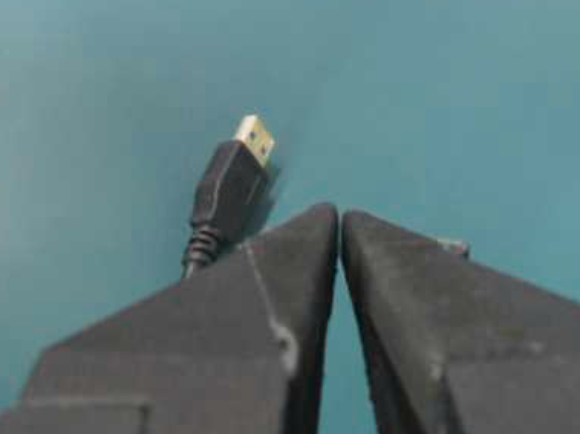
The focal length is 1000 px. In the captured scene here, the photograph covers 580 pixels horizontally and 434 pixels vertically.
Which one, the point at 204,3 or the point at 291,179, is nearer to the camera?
the point at 291,179

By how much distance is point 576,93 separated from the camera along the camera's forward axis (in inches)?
13.24

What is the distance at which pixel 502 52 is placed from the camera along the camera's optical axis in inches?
13.48

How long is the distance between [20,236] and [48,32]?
0.077m

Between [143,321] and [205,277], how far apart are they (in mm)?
16

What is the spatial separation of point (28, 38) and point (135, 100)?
0.129ft

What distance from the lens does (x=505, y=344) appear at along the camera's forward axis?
0.096 meters

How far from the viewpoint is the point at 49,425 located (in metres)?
0.081

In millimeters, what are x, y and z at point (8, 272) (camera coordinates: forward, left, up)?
(251, 70, -14)

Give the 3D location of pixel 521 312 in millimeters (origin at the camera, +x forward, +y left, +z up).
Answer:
(103, -24, -10)

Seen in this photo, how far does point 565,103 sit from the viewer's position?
332 millimetres

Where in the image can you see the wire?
[222,196]

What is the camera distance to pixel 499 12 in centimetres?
35.6

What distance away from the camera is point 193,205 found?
0.275 metres

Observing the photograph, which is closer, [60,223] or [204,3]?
[60,223]

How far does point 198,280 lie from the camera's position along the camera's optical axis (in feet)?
0.371

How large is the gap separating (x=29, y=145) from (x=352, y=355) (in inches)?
4.17

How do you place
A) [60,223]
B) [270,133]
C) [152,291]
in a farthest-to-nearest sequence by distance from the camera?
[270,133]
[60,223]
[152,291]
